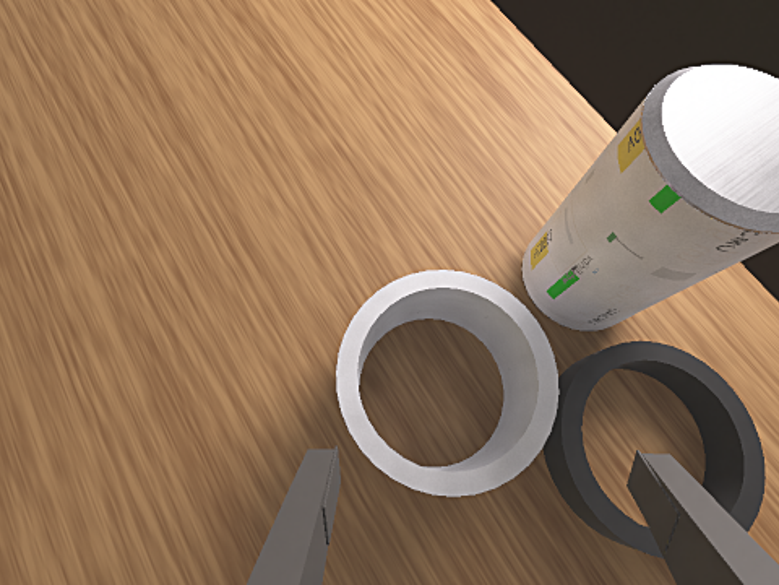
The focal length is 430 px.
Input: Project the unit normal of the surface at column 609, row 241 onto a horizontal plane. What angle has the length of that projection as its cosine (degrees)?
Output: 0
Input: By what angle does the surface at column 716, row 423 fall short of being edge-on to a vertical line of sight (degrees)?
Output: 0
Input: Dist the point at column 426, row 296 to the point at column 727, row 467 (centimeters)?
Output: 17
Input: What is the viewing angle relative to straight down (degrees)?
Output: 20
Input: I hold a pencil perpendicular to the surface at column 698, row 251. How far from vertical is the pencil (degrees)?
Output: 90
